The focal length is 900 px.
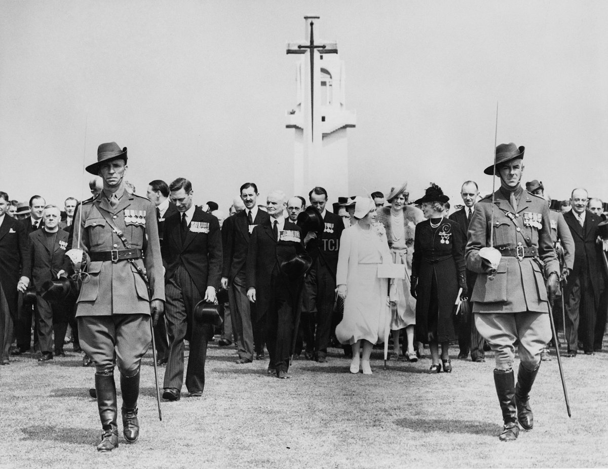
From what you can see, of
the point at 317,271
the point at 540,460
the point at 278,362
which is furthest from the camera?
the point at 317,271

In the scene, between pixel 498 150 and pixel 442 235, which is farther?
pixel 442 235

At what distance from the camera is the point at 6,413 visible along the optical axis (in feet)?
25.7

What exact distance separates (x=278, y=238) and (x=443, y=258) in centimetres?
205

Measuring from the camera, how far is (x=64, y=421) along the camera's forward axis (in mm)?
7438

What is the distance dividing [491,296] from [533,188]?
6.84 meters

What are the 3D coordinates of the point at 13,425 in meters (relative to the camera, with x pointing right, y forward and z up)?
(-2.34, 7.27, -1.54)

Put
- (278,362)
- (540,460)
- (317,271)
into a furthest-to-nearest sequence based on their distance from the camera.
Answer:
(317,271)
(278,362)
(540,460)

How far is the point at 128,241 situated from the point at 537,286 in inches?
123

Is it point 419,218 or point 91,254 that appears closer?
point 91,254

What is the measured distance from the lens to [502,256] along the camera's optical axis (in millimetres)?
6980

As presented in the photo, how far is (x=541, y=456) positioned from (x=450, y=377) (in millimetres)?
4155

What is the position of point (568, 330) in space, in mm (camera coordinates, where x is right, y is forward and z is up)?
(3641, 12391, -1317)

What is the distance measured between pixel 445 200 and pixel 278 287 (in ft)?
7.55

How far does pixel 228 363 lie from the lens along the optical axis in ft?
38.2

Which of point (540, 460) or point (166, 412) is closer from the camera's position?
point (540, 460)

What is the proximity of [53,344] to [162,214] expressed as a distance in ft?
11.9

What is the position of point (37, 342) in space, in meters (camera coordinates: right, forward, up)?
(-4.01, 13.55, -1.62)

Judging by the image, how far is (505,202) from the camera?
23.3 feet

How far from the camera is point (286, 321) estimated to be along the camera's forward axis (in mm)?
10422

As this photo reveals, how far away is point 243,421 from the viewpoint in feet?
24.3

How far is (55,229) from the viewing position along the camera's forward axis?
12.8 m

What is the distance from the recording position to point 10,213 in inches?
663
